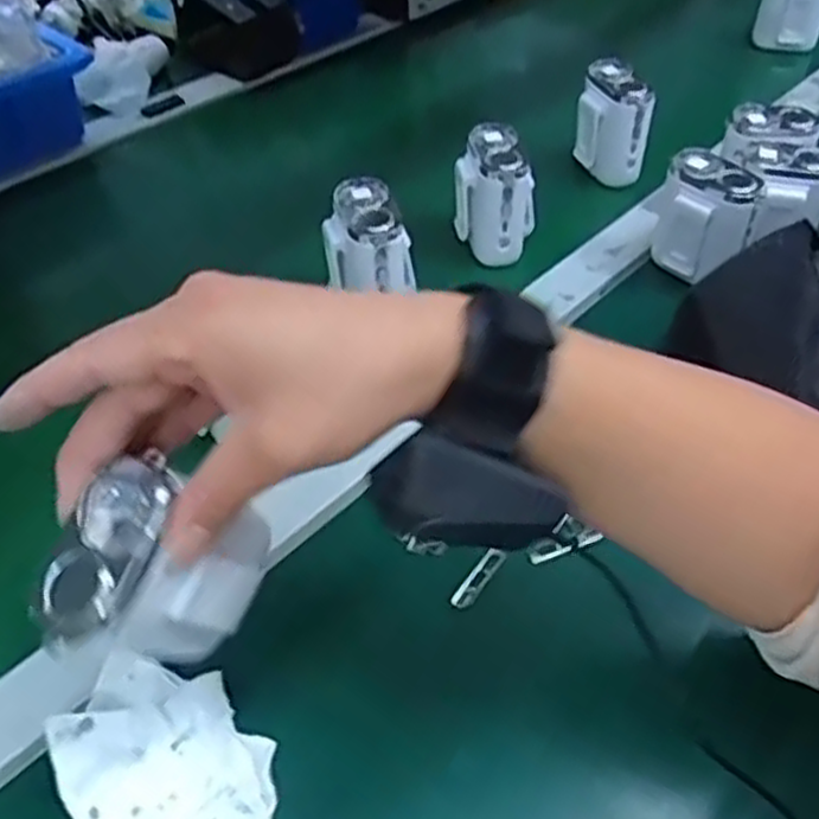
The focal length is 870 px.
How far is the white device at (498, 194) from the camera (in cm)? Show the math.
Edges: (495, 122), (495, 268)
Physical size: about 10.9 cm
Size in pixels = 268 - 122 = 146 px
Depth = focal length * physical size / size in pixels = 870 * 10.9 / 146 = 65.0 cm
